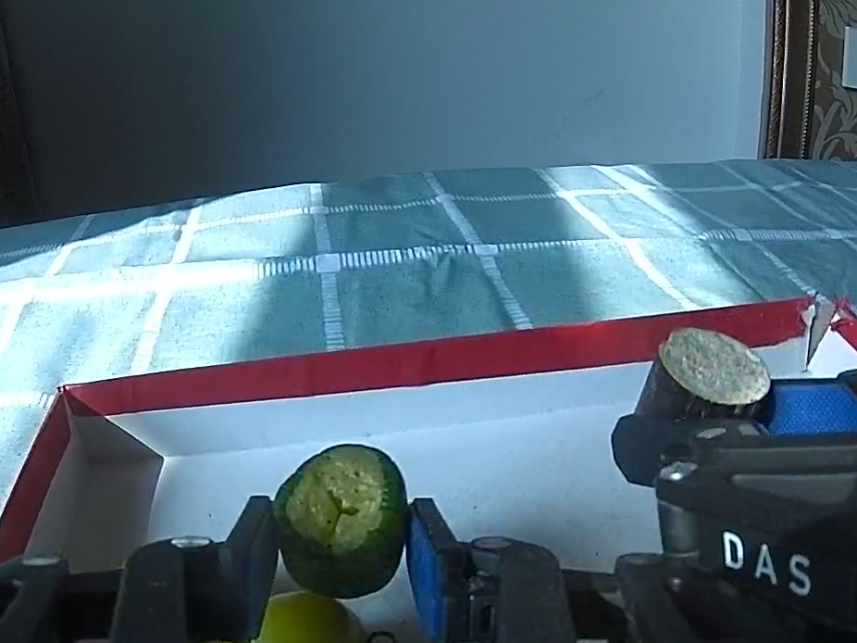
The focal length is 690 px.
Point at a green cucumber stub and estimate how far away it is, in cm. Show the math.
Position in the image: (341, 511)
Endpoints: (333, 446), (351, 596)
Span in the image = √((351 − 333)² + (596 − 446)²) = 151 px
Real span ≈ 3.3 cm
Depth = focal length × real span / span in the image = 690 × 3.3 / 151 = 15.1 cm
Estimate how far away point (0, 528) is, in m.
0.177
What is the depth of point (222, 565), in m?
0.103
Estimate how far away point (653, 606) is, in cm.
7.8
